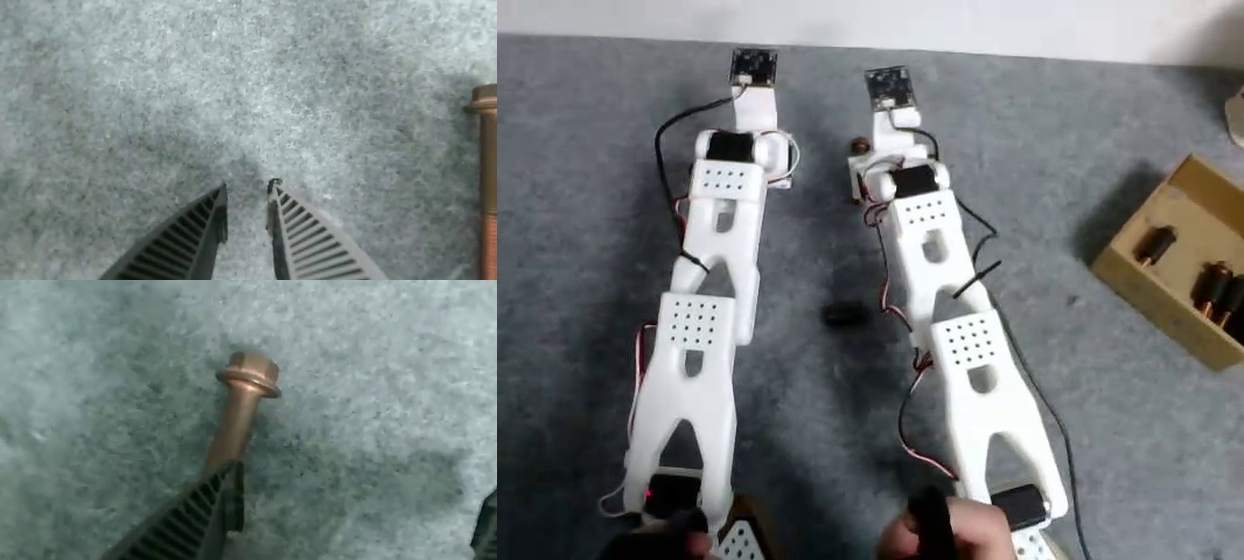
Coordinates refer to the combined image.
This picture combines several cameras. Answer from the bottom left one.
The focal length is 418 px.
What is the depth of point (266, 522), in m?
0.124
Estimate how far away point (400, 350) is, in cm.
13.8
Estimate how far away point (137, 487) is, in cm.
12.7
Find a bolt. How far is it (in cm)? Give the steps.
Pixel: (238, 417)
Edge pixels: (238, 462), (252, 352)
Size in the image = sqrt((252 - 238)^2 + (462 - 352)^2) = 111 px
Real size ≈ 3.4 cm
Depth = focal length * real size / size in the image = 418 * 3.4 / 111 = 12.8 cm
